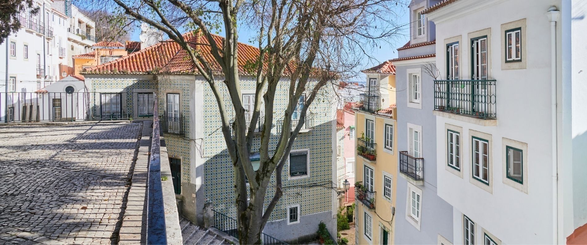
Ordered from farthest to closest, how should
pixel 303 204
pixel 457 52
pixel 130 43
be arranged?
pixel 130 43
pixel 303 204
pixel 457 52

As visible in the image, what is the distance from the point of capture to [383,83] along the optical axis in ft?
47.3

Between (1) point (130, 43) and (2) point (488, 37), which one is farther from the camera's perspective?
(1) point (130, 43)

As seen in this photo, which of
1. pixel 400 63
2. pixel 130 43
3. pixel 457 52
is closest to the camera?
pixel 457 52

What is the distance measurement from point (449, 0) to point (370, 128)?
968 centimetres

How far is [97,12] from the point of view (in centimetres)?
827

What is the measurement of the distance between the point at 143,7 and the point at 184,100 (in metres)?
7.65

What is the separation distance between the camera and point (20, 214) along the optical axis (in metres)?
3.69

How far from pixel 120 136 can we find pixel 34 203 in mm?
5439

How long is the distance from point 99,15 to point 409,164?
10314 mm

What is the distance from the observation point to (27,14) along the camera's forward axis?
3011 cm

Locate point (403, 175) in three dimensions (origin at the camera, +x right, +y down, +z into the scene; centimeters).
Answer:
(377, 181, 1462)

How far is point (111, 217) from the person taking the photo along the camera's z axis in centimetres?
363

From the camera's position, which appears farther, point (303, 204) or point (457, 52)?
point (303, 204)

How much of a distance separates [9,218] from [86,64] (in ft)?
119

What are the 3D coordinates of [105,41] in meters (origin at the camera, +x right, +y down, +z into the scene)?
(-3.85, -1.66, 8.72)

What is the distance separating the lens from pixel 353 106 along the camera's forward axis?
20.6m

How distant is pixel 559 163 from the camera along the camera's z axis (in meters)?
6.57

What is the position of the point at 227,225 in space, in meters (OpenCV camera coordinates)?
(-2.49, 3.90, 16.03)

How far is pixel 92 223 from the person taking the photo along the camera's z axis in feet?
11.4

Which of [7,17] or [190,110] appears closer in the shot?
[7,17]

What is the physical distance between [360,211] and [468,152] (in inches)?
433

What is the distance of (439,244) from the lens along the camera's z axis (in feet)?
41.2
